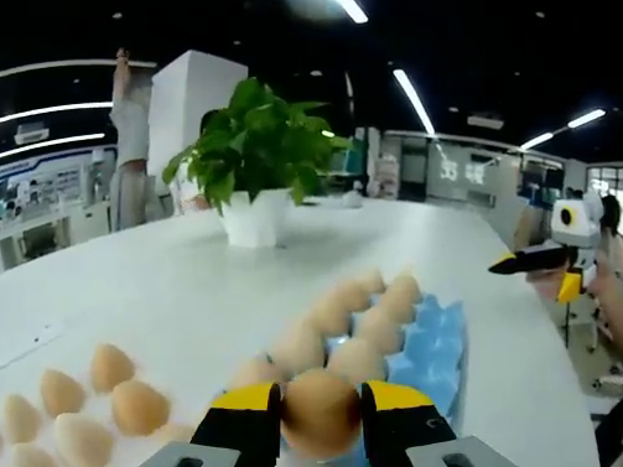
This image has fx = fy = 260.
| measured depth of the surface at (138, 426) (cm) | 9.6 |
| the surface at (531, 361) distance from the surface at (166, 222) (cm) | 104.4 |
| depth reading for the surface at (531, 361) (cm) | 18.4 |
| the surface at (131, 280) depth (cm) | 38.1 |
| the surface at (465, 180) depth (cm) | 502.7 |
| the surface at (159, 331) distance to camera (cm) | 25.2 |
